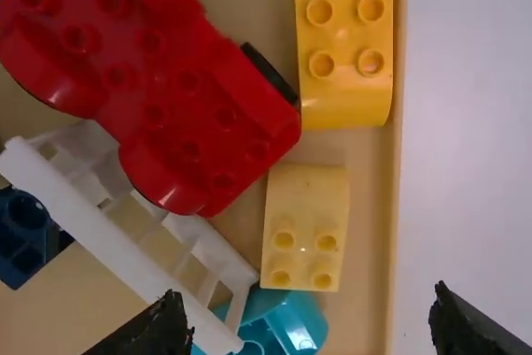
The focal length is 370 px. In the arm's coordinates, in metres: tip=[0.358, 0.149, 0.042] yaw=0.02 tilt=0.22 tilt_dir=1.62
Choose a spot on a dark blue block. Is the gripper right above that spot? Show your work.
Dark blue block: pixel (22, 237)
Going straight down, the gripper lands at: (306, 239)
Offset right in the image ≈ -0.097 m
Offset up in the image ≈ 0.008 m
Image right, in the arm's axes = (cos(yaw), sin(yaw)) = (cos(0.02), sin(0.02)) = (1.000, 0.020)
Image up, in the arm's axes = (-sin(yaw), cos(yaw)) = (-0.020, 1.000)
Move = offset right * image right + offset up * image up = -0.097 * (1.000, 0.020) + 0.008 * (-0.020, 1.000) = (-0.097, 0.006) m
Target = tip + move = (0.358, 0.149) + (-0.097, 0.006) = (0.261, 0.155) m
Length of the move = sqrt((-0.097)^2 + 0.006^2) = 0.097 m
Lined up (within 0.02 m)? 0.097 >= 0.02, so no
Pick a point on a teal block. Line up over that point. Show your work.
Teal block: pixel (301, 326)
Going straight down, the gripper lands at: (306, 239)
Offset right in the image ≈ -0.002 m
Offset up in the image ≈ -0.039 m
Image right, in the arm's axes = (cos(yaw), sin(yaw)) = (cos(0.02), sin(0.02)) = (1.000, 0.020)
Image up, in the arm's axes = (-sin(yaw), cos(yaw)) = (-0.020, 1.000)
Move = offset right * image right + offset up * image up = -0.002 * (1.000, 0.020) + (-0.039) * (-0.020, 1.000) = (-0.001, -0.039) m
Target = tip + move = (0.358, 0.149) + (-0.001, -0.039) = (0.357, 0.110) m
Length of the move = sqrt((-0.001)^2 + (-0.039)^2) = 0.039 m
Already lined up (within 0.02 m)? 0.039 >= 0.02, so no
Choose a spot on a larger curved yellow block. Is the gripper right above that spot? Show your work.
Larger curved yellow block: pixel (343, 38)
Going straight down, the gripper lands at: (306, 239)
Offset right in the image ≈ 0.012 m
Offset up in the image ≈ 0.073 m
Image right, in the arm's axes = (cos(yaw), sin(yaw)) = (cos(0.02), sin(0.02)) = (1.000, 0.020)
Image up, in the arm's axes = (-sin(yaw), cos(yaw)) = (-0.020, 1.000)
Move = offset right * image right + offset up * image up = 0.012 * (1.000, 0.020) + 0.073 * (-0.020, 1.000) = (0.011, 0.073) m
Target = tip + move = (0.358, 0.149) + (0.011, 0.073) = (0.369, 0.222) m
Length of the move = sqrt(0.011^2 + 0.073^2) = 0.074 m
Lined up (within 0.02 m)? 0.074 >= 0.02, so no
